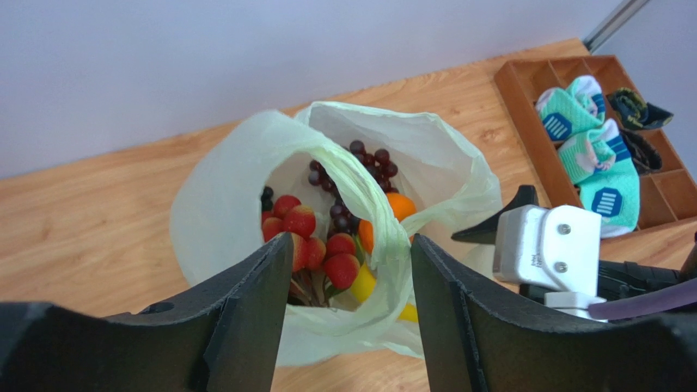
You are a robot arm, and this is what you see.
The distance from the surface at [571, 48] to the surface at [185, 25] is seventy-seven centimetres.
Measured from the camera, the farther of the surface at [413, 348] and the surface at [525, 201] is the surface at [413, 348].
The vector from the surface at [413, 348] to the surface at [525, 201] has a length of nineteen centimetres.
